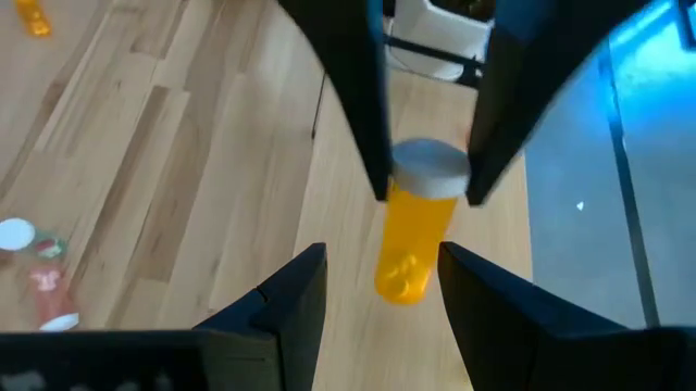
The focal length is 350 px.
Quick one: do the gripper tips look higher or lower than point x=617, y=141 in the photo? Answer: lower
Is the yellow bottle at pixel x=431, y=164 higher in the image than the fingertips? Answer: yes
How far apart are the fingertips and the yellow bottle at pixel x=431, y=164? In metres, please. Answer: 0.032
